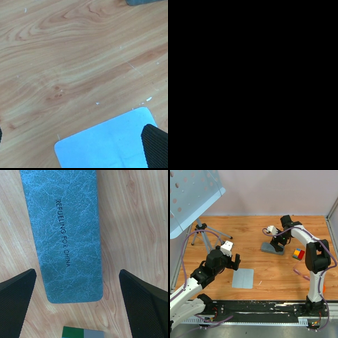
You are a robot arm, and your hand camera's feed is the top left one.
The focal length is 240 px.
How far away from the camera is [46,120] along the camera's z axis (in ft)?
1.029

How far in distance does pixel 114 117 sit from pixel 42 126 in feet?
0.311

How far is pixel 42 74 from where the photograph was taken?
332mm

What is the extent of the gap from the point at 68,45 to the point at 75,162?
0.160 meters

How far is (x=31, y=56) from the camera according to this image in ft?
1.111

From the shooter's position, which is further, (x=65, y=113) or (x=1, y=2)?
(x=1, y=2)

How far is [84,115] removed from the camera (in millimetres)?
319

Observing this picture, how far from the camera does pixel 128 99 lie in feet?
1.080

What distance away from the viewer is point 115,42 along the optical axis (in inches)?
13.92

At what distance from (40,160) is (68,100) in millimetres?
87

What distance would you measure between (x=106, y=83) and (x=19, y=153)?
148mm

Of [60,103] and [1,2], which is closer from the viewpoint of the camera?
[60,103]

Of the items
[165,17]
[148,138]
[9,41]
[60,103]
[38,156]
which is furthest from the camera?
[165,17]

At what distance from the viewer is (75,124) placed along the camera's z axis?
314 mm

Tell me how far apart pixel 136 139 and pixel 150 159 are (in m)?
0.185

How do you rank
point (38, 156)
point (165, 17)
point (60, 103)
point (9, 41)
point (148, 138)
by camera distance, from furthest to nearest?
point (165, 17), point (9, 41), point (60, 103), point (38, 156), point (148, 138)

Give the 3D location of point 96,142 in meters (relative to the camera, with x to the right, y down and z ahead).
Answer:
(0.015, 0.076, 0.309)

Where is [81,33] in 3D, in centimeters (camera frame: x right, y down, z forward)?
(-0.4, -7.3, 35.5)

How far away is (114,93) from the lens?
330 mm

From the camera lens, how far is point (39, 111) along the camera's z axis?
316 millimetres

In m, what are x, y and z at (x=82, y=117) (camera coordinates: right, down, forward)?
(-0.002, 0.045, 0.317)

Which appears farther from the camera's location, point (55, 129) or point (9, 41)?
point (9, 41)
